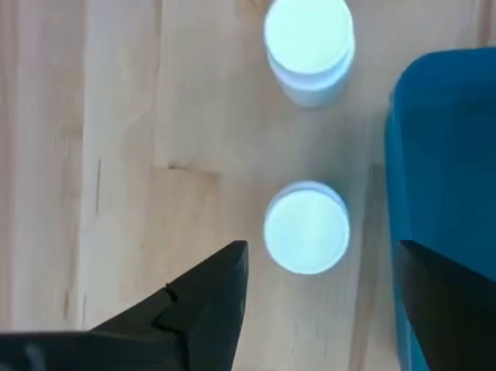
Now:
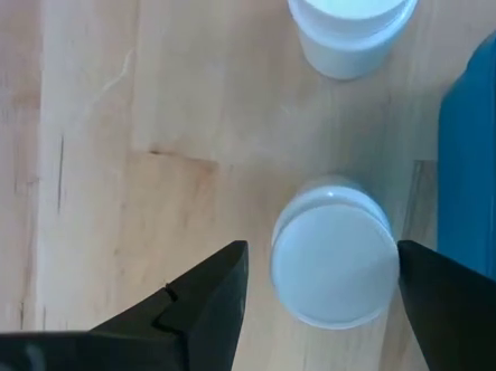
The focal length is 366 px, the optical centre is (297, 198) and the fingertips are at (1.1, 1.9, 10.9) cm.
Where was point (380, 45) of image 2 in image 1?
[332, 85]
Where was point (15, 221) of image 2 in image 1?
[61, 226]
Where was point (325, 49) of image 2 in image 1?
[296, 90]
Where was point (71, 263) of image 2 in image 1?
[106, 258]
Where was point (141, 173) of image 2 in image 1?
[161, 184]
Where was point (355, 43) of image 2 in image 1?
[315, 85]
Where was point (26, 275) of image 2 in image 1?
[71, 268]
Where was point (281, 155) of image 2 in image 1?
[267, 166]
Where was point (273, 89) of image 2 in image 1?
[260, 117]
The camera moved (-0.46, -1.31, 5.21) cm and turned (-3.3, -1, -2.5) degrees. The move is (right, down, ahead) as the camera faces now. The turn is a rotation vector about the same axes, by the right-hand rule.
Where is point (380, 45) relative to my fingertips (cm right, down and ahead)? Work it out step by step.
Match in image 1: (332, 85)
Lens distortion: small
Without the rotation = (332, 85) rotated by (3.3, 1, 2.5) degrees = (345, 63)
Parallax in x = 345 - 380 = -35 px
Pixels from centre = 345 - 297 = 48 px
Depth = (focal length * move right - pixels from centre * move ahead) / parallax = (366 * (-0.46) - 48 * 5.21) / (-35) = (-168.36 - 250.08) / (-35) = -418.44 / (-35) = 12.0 cm
Right of the camera = (x - centre x) * depth / focal length = (380 - 297) * 12.0 / 366 = 2.7 cm
Down from the camera = (y - centre y) * depth / focal length = (45 - 198) * 12.0 / 366 = -5.0 cm
Offset = (right, down, depth) - fingertips = (2.7, -5.0, 12.0) - (1.1, 1.9, 10.9) = (1.6, -6.9, 1.1) cm
Between the fingers? no
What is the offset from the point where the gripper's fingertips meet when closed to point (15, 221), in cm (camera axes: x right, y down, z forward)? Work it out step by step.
Match in image 1: (61, 226)
Lens distortion: small
Without the rotation = (61, 226) rotated by (3.3, 1, 2.5) degrees = (70, 195)
Parallax in x = 70 - 15 = 55 px
Pixels from centre = 70 - 297 = -227 px
Depth = (focal length * move right - pixels from centre * move ahead) / parallax = (366 * (-0.46) - (-227) * 5.21) / 55 = (-168.36 - (-1182.67)) / 55 = 1014.31 / 55 = 18.4 cm
Right of the camera ≈ -14.4 cm
Down from the camera ≈ 1.2 cm
Offset = (right, down, depth) - fingertips = (-14.4, 1.2, 18.4) - (1.1, 1.9, 10.9) = (-15.5, -0.7, 7.5) cm
Between the fingers? no
